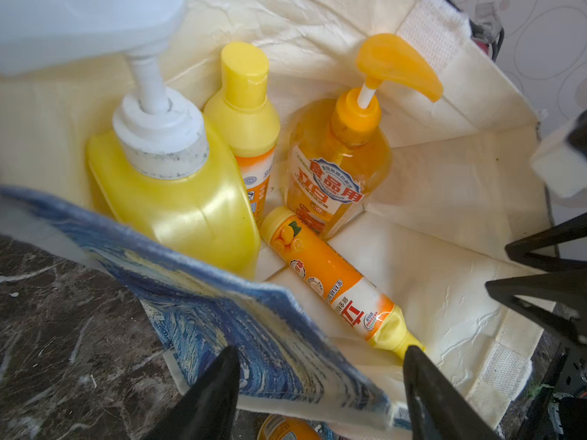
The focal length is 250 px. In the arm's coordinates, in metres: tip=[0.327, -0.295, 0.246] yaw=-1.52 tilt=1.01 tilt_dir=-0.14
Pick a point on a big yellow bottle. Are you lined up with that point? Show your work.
Big yellow bottle: at (340, 150)
Going straight down, the gripper lands at: (321, 358)
Offset right in the image ≈ 0.031 m
Offset up in the image ≈ 0.150 m
Image right, in the arm's axes = (cos(yaw), sin(yaw)) = (cos(-1.52), sin(-1.52)) = (0.051, -0.999)
Image up, in the arm's axes = (-sin(yaw), cos(yaw)) = (0.999, 0.051)
Move = offset right · image right + offset up · image up = 0.031 · (0.051, -0.999) + 0.150 · (0.999, 0.051) = (0.151, -0.023) m
Target = tip + move = (0.327, -0.295) + (0.151, -0.023) = (0.478, -0.318) m
Length of the move = √(0.151² + (-0.023)²) = 0.153 m
Lined up (within 0.02 m)? 0.153 ≥ 0.02, so no
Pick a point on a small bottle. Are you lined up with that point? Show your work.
Small bottle: at (359, 303)
Going straight down, the gripper lands at: (321, 358)
Offset right in the image ≈ 0.093 m
Offset up in the image ≈ 0.055 m
Image right, in the arm's axes = (cos(yaw), sin(yaw)) = (cos(-1.52), sin(-1.52)) = (0.051, -0.999)
Image up, in the arm's axes = (-sin(yaw), cos(yaw)) = (0.999, 0.051)
Move = offset right · image right + offset up · image up = 0.093 · (0.051, -0.999) + 0.055 · (0.999, 0.051) = (0.060, -0.090) m
Target = tip + move = (0.327, -0.295) + (0.060, -0.090) = (0.387, -0.385) m
Length of the move = √(0.060² + (-0.090)²) = 0.108 m
Lined up (within 0.02 m)? 0.108 ≥ 0.02, so no
